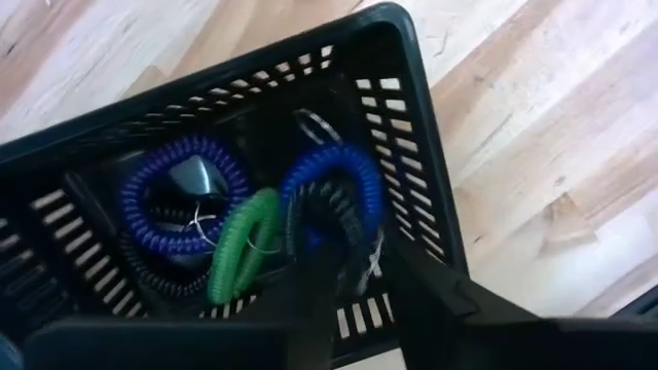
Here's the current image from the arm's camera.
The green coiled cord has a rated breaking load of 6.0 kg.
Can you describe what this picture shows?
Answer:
A dark gripper reaches over a black slotted basket holding blue, green and black coiled cords, on a light wood-patterned surface.
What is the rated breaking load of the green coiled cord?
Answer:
6.0 kg
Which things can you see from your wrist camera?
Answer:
Coiled cords, a slotted container, a wood-patterned surface
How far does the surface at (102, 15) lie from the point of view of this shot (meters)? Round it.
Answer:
The distance between the lens and the surface at (102, 15) is 0.12 metres.
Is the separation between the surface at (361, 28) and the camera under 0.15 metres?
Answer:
yep
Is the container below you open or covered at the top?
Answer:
It is open at the top.
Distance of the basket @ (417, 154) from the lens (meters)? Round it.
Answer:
The basket @ (417, 154) appears at a camera distance of 0.11 metres.
